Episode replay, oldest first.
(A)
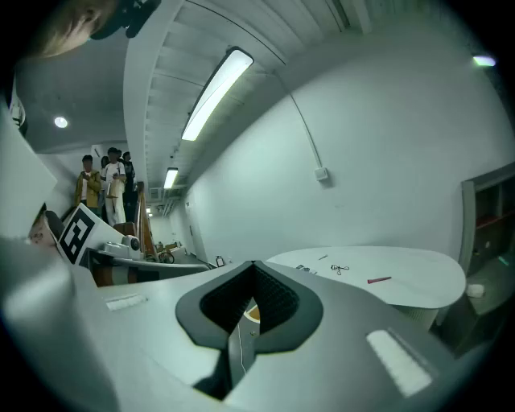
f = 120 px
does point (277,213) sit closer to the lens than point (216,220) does yes
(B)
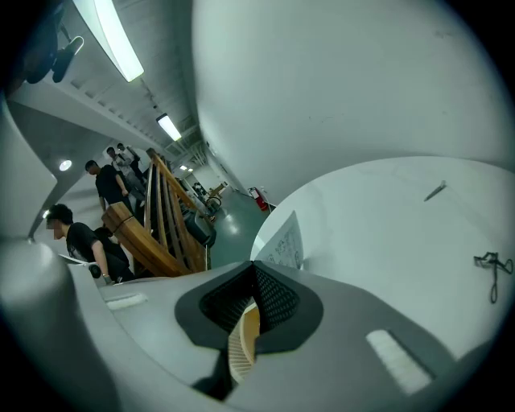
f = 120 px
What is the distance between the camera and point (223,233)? ~2.21 m
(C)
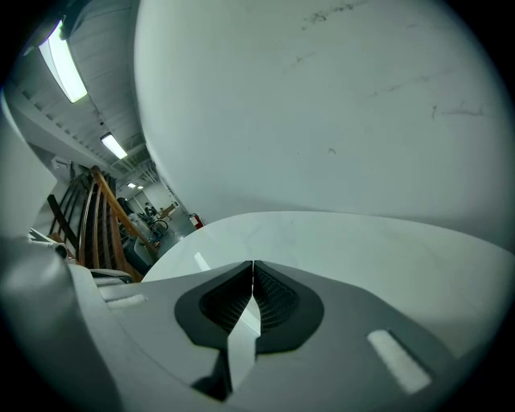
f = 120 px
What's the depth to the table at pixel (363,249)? ~0.14 m
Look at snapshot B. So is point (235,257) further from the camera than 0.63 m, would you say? yes
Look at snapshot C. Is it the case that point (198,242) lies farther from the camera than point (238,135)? yes
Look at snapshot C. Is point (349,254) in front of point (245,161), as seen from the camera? yes
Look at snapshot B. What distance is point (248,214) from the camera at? ~2.30 m
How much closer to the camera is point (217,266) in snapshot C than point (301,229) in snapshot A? 0.79 m
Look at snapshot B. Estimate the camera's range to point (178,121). ~2.19 m
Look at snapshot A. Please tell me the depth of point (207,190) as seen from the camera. ~2.26 m
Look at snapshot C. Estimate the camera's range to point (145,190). ~3.35 m
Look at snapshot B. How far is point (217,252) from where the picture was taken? ~1.81 m
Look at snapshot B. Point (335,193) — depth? ~0.31 m
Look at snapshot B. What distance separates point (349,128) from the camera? ~0.35 m
